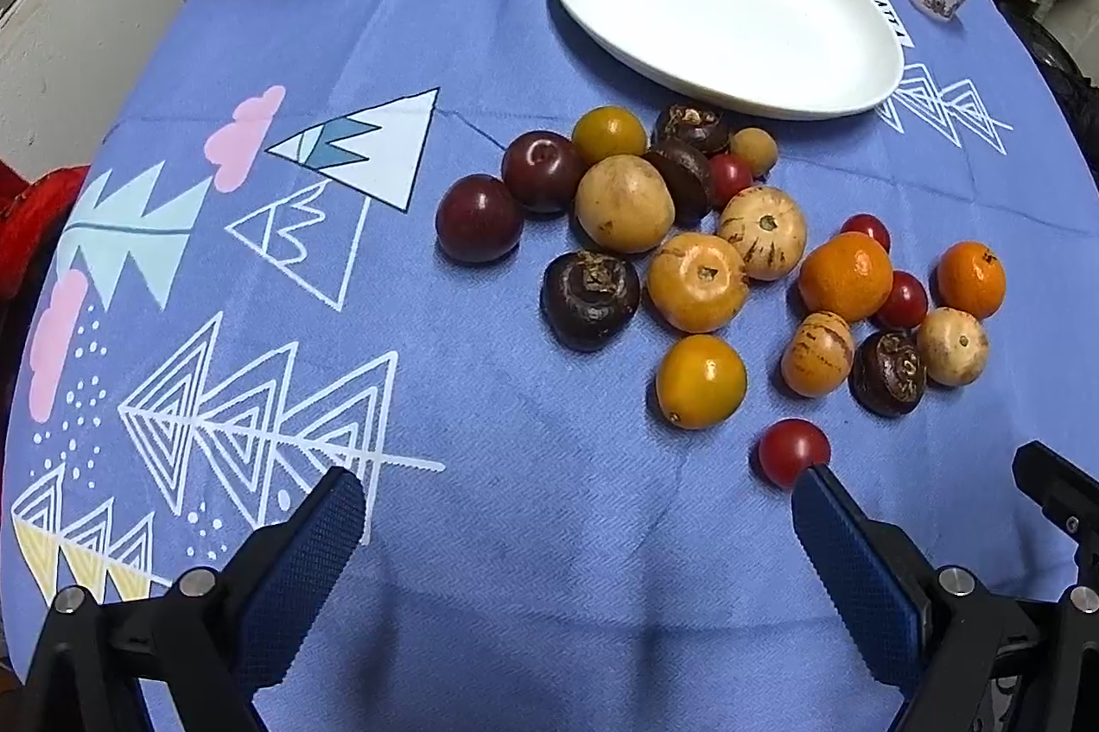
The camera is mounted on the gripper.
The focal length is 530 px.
**Question:** Suppose two copies of the small red tomato near column 791, row 443 slid sideways at the same speed in opposite directions. Which way, left or right, is the one that exits the photo last going?
Options: right | left
**Answer:** left

**Question:** After swapping the positions of the small red tomato near column 791, row 443 and the dark brown fruit near column 589, row 295 in an editor, which side of the small red tomato near column 791, row 443 is the dark brown fruit near column 589, row 295 on, right or left?
Options: right | left
**Answer:** right

